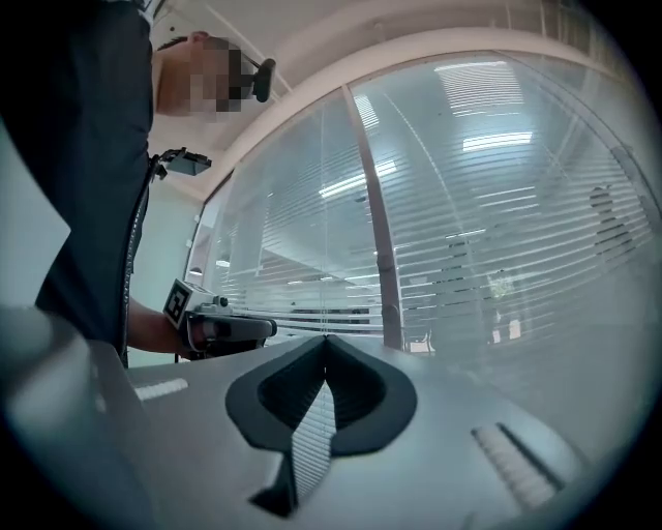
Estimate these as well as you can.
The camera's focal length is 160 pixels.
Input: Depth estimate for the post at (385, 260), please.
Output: 32.3 cm
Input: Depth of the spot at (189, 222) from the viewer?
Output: 130.7 cm
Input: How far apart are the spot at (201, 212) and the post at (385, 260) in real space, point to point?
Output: 196.1 cm
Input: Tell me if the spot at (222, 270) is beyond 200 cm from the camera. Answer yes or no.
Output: No
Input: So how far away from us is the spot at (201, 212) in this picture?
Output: 141.2 cm
